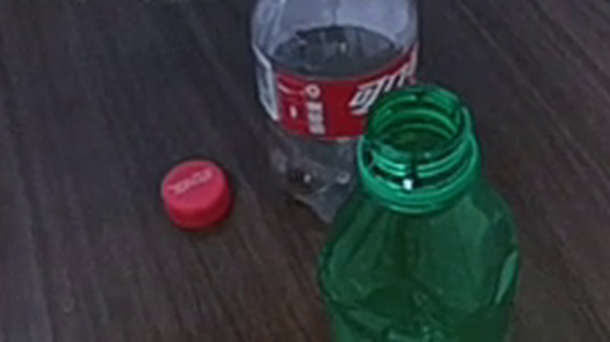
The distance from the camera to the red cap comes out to 15.6 inches.
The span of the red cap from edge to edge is 1.2 inches.
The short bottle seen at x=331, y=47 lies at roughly 12.5 inches from the camera.
